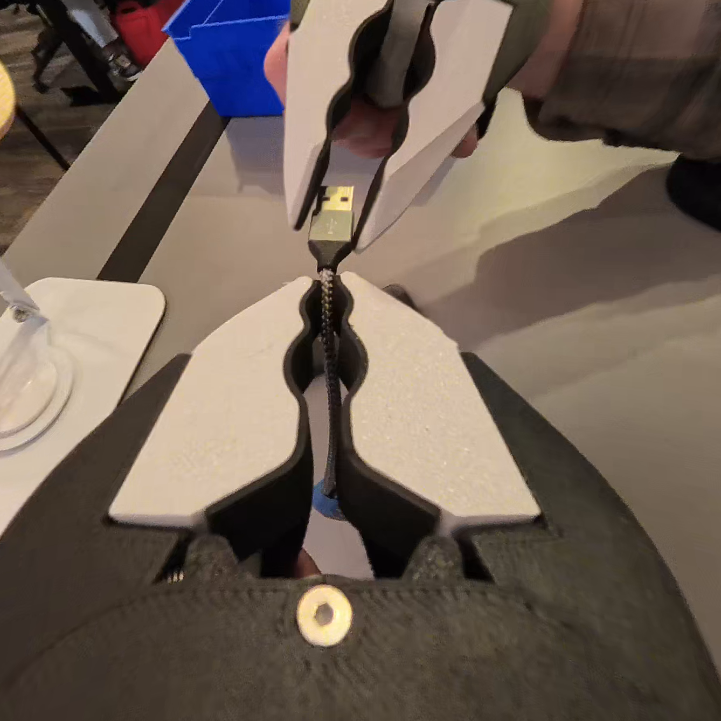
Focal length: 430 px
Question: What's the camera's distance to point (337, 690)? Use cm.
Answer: 4.7 centimetres

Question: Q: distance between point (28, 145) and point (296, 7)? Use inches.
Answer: 108.9 inches

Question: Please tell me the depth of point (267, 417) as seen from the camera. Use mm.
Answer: 79 millimetres

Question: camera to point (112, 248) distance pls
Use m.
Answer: 0.392 metres

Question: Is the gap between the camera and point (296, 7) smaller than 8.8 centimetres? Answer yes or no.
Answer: no

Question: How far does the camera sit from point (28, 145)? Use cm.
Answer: 203.5 centimetres

